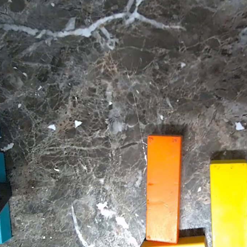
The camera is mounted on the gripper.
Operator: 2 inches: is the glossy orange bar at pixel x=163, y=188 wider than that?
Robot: No.
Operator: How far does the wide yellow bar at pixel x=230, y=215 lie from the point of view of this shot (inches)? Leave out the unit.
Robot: 7.9
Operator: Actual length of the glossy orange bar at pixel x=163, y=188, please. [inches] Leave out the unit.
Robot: 3.5
